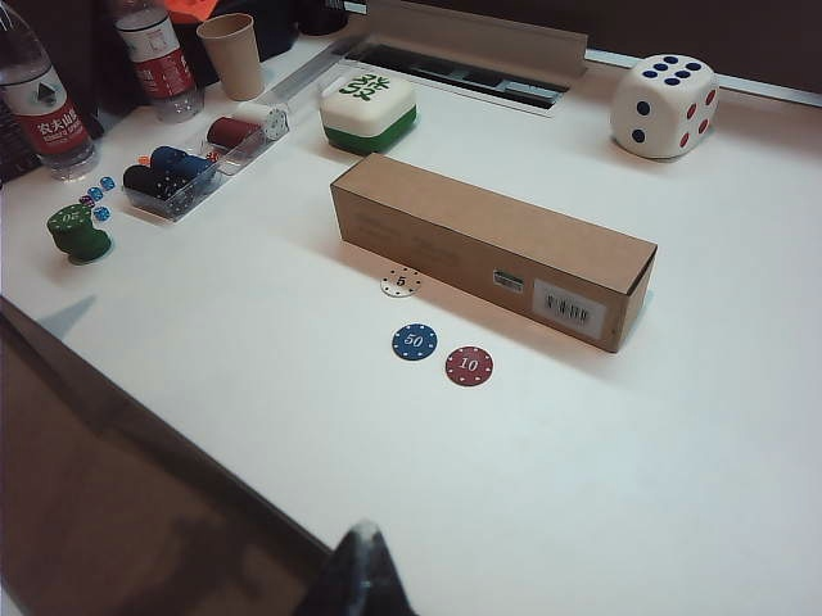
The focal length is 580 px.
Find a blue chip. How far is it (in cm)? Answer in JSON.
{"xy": [412, 342], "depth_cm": 49.7}
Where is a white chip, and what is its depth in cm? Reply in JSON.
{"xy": [401, 282], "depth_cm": 54.7}
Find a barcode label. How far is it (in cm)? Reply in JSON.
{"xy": [567, 307], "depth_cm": 46.8}
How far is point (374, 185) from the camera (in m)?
0.545
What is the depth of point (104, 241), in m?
0.613
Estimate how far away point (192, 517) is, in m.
1.099
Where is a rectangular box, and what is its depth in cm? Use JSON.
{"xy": [500, 245], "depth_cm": 47.2}
